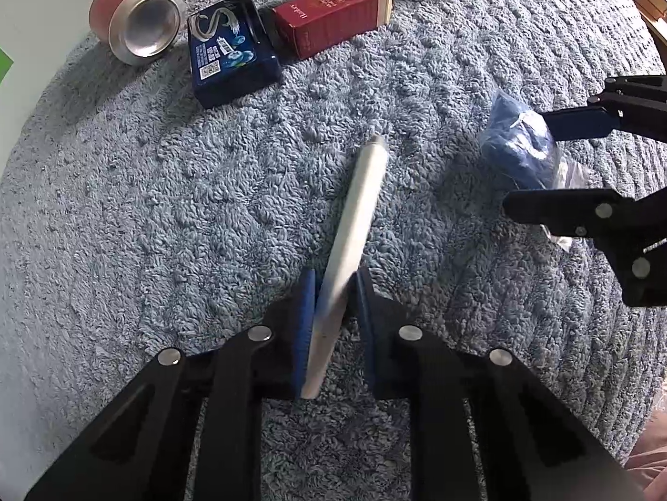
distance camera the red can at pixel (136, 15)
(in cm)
13.4 centimetres
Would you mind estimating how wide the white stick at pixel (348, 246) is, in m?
0.012 metres
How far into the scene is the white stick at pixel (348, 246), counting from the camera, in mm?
122 millimetres
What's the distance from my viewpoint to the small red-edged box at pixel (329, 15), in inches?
5.5 inches
